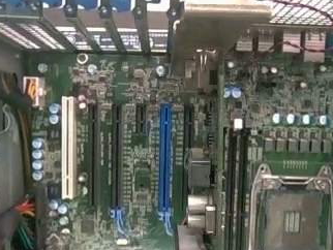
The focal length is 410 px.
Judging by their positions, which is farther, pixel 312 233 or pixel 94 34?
pixel 312 233

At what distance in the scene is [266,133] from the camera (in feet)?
1.172

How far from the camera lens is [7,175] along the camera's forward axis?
320 millimetres

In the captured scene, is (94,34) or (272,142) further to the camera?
(272,142)

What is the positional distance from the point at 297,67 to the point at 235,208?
134 mm

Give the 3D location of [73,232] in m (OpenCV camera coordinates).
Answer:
(-0.082, 0.095, 0.353)

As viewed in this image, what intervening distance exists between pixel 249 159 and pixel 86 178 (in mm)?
144

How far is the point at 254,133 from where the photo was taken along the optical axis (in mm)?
357

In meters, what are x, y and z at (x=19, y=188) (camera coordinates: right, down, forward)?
(-0.124, 0.054, 0.341)

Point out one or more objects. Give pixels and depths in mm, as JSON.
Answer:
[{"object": "silver processor socket", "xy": [290, 220], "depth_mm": 354}]

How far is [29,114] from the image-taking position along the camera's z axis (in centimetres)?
35.0

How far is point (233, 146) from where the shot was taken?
1.163 feet

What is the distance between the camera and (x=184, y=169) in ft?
1.163

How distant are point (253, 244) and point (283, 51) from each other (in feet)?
0.549

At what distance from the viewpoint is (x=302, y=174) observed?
0.357 meters

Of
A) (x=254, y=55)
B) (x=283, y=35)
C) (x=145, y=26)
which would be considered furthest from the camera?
(x=254, y=55)

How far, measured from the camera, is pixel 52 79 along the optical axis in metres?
0.356

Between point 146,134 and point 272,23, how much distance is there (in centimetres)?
13.6
